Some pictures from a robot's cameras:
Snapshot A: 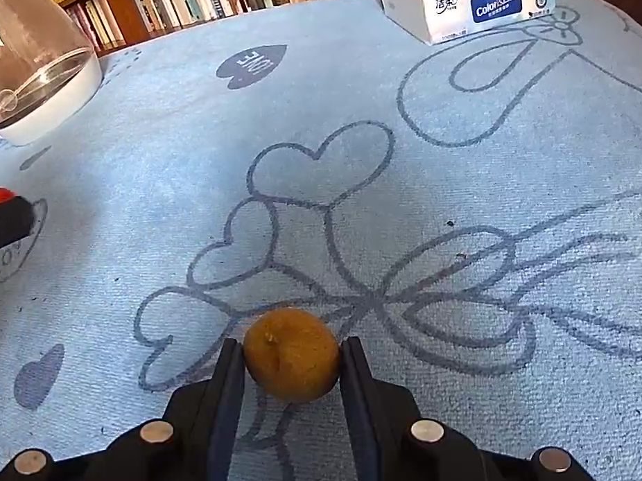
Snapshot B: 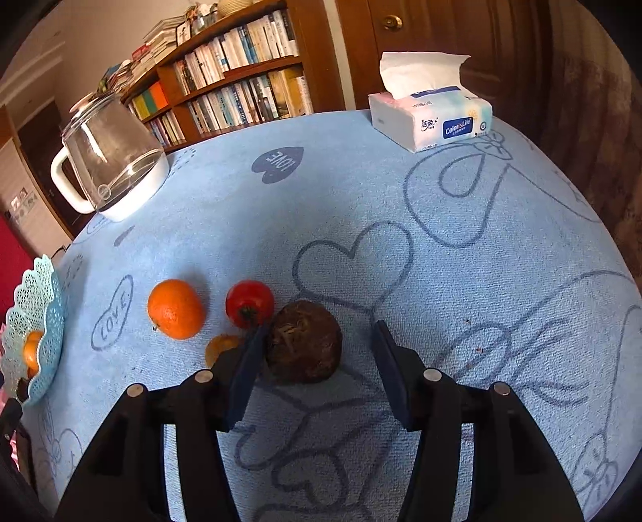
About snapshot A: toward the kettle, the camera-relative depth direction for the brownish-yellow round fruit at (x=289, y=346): farther
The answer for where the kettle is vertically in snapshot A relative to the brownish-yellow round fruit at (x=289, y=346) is up.
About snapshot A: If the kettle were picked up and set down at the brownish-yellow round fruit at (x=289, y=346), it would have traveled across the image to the right.
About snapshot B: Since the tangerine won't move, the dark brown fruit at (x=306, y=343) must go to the left in the image to meet it.
